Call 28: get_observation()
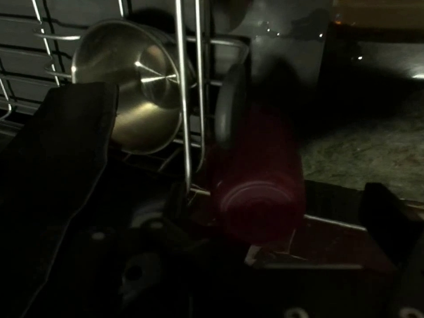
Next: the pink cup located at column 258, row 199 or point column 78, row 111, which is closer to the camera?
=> The pink cup located at column 258, row 199, I think.
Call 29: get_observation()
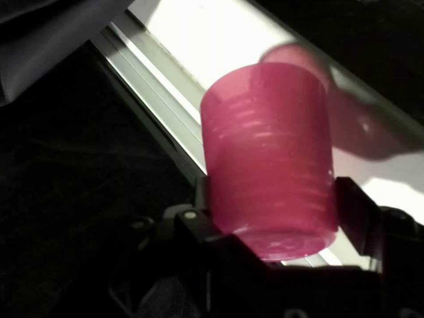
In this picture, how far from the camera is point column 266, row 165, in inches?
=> 5.6 inches from the camera.
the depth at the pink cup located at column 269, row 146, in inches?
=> Approximately 5.6 inches.
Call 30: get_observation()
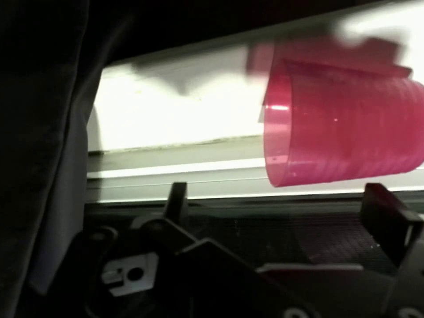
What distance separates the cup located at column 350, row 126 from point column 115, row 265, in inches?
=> Approximately 5.3 inches.
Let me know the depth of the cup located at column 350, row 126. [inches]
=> Maybe 6.8 inches.
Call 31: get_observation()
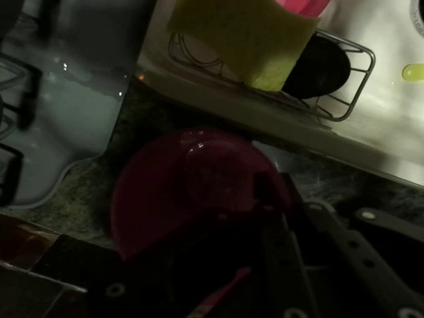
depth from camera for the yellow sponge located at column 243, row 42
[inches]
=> It's about 10.9 inches away.
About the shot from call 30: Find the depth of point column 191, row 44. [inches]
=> Maybe 8.8 inches.
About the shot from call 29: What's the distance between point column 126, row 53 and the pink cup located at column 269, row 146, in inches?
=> It's about 10.2 inches.
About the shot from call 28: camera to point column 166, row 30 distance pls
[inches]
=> 10.3 inches.
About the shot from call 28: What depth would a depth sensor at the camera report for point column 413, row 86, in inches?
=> Point column 413, row 86 sits about 9.7 inches away.
